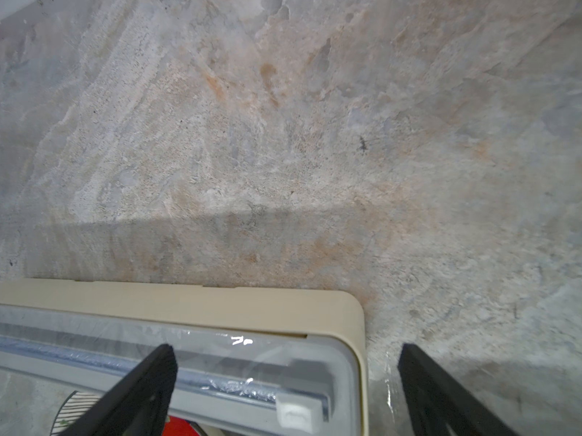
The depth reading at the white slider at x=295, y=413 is 10.1 cm.
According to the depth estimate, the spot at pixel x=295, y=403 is 10.1 cm from the camera.
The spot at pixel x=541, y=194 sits 12.9 cm from the camera.
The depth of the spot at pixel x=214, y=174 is 18.9 cm.
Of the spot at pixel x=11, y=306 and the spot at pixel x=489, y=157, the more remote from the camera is the spot at pixel x=11, y=306.
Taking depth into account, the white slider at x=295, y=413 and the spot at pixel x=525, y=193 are 15.5 cm apart.
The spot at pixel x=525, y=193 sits 13.1 cm from the camera.
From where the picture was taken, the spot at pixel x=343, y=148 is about 15.9 cm away.
